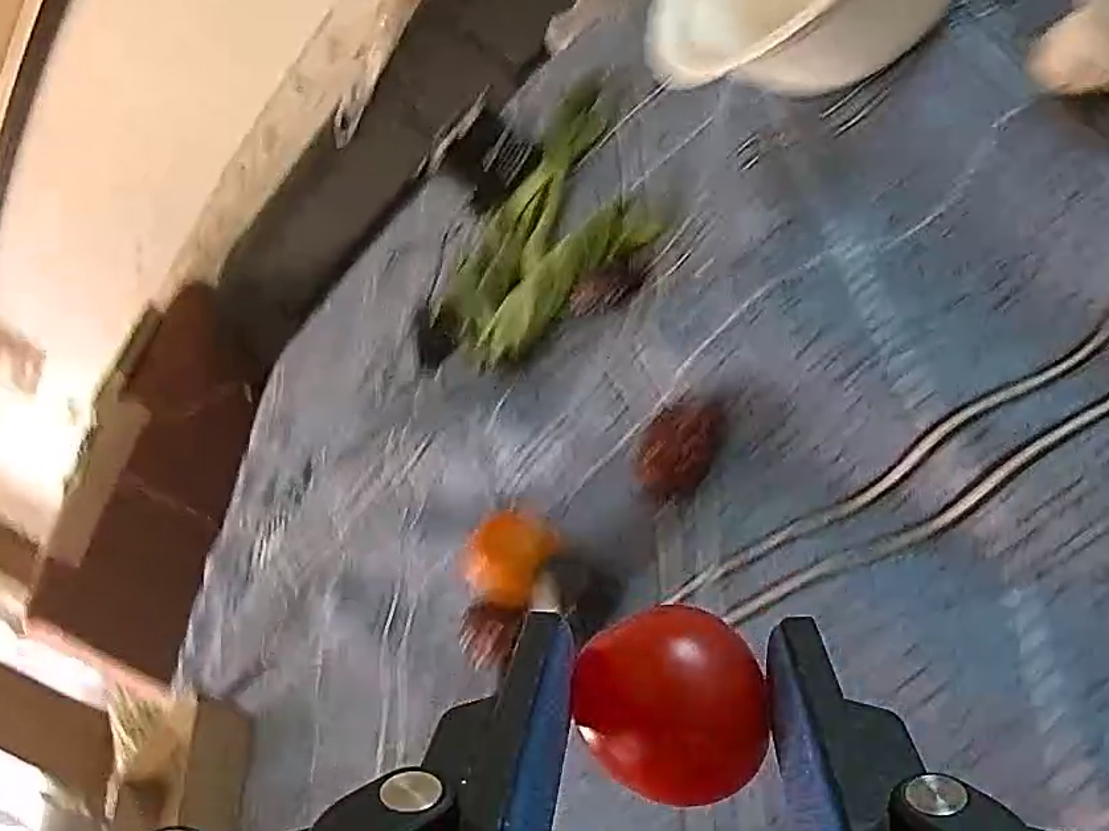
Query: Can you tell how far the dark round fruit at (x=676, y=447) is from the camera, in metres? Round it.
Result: About 0.22 metres from the camera.
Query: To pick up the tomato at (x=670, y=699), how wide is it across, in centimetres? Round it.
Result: Looks like 3 centimetres.
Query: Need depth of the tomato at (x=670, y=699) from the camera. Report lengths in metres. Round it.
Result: Around 0.11 metres.
